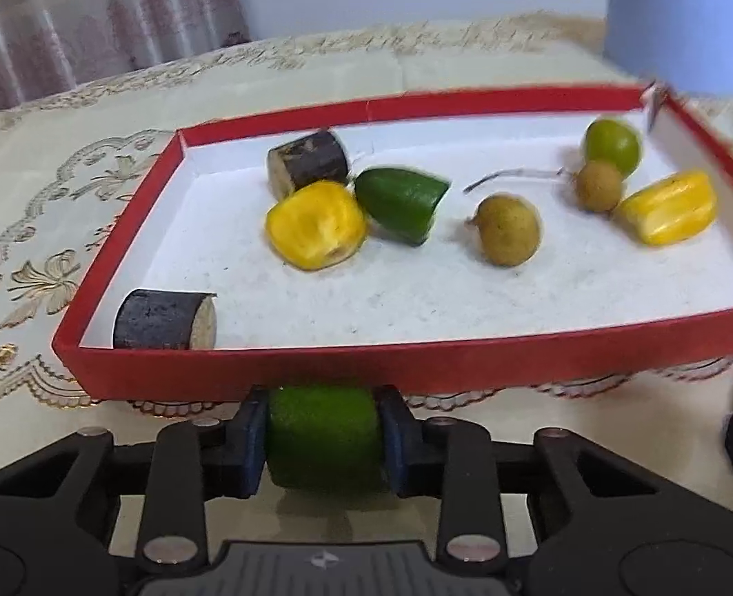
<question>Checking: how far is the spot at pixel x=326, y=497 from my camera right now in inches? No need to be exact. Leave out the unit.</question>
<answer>6</answer>
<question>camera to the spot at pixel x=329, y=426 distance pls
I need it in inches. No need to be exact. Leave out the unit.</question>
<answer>5</answer>
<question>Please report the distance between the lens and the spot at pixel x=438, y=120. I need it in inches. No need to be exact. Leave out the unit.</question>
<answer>12</answer>
